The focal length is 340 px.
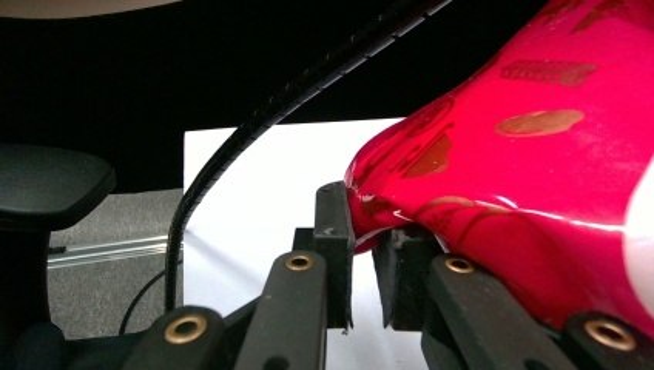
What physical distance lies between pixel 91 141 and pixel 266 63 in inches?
20.55

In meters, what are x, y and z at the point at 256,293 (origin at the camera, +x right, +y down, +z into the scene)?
(-0.046, 0.073, 0.223)

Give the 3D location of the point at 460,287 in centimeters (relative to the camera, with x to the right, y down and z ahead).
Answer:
(2.6, 2.0, 6.4)

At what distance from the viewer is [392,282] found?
0.080 meters

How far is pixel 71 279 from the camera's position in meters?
1.043

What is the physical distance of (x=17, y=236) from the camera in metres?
0.288

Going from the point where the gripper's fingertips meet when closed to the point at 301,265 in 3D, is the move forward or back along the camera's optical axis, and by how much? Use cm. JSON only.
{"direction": "back", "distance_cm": 4.1}

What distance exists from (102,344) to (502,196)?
35.7cm

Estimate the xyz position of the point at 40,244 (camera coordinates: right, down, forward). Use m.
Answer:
(-0.267, 0.056, 0.311)

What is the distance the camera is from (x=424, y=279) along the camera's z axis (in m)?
0.077

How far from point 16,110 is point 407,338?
3.463 feet

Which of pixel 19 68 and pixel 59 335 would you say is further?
pixel 19 68

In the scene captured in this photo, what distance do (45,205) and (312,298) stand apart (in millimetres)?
276

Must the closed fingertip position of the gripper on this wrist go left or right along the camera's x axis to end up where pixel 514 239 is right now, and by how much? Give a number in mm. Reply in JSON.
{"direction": "right", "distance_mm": 28}

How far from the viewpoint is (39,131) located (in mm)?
861

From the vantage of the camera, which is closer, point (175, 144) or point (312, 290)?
point (312, 290)

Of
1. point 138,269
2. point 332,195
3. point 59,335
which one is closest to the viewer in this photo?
point 332,195

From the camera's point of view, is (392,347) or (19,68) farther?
(19,68)

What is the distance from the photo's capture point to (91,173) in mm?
286

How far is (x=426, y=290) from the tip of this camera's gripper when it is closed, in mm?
43

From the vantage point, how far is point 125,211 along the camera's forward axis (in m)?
1.317

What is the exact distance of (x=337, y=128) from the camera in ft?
1.472

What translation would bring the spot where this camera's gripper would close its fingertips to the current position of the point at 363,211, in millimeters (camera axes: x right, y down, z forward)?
(1, 1, -23)

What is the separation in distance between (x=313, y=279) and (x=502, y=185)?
4.2 cm

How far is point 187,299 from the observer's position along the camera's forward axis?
0.218 m

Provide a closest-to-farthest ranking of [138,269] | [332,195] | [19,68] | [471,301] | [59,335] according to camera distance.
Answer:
[471,301] → [332,195] → [59,335] → [19,68] → [138,269]

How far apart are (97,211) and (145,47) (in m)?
0.829
